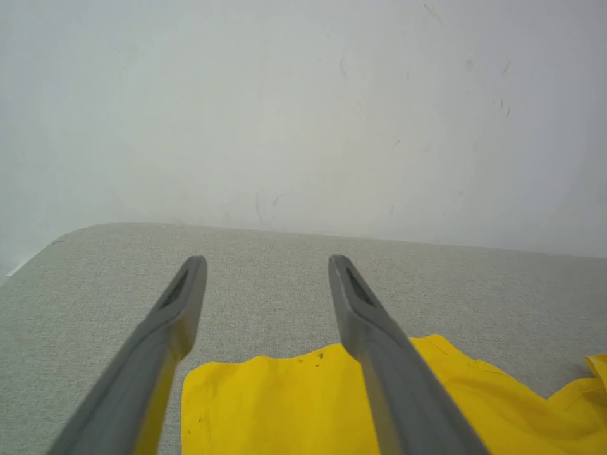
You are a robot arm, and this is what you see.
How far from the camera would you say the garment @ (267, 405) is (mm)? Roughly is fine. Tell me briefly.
About 216 millimetres from the camera.

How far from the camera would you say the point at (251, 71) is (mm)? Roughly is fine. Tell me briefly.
About 476 millimetres from the camera.

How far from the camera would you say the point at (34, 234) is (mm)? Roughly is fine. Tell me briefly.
About 588 millimetres from the camera.

